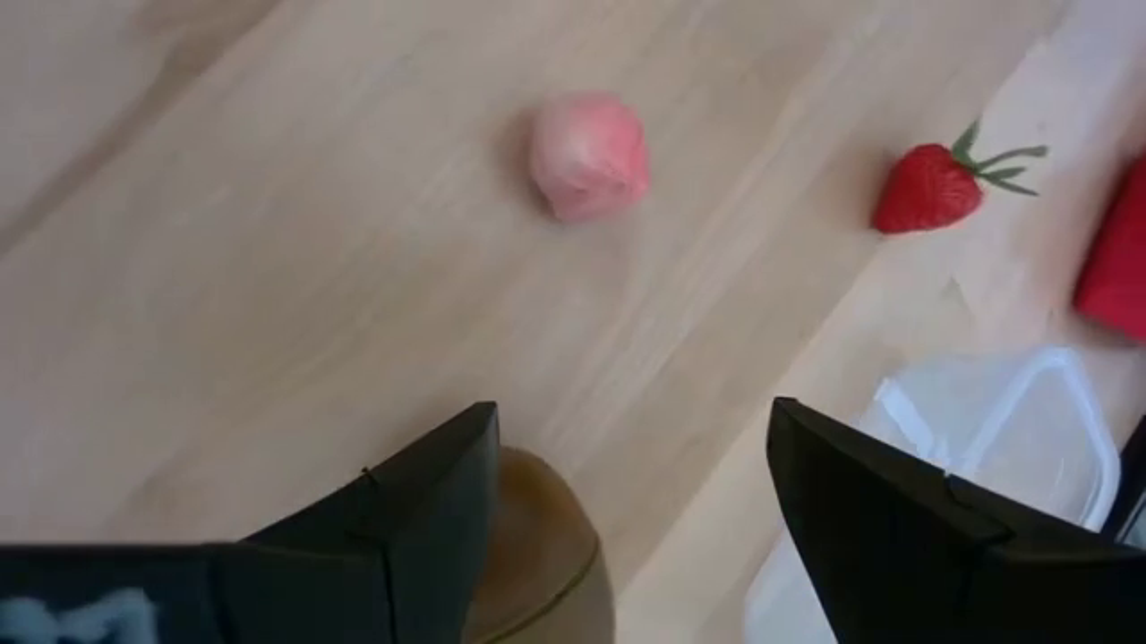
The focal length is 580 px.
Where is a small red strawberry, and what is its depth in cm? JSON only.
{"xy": [933, 194], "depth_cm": 20.1}
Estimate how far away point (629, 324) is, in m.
0.18
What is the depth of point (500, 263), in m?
0.15
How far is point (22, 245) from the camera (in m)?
0.11
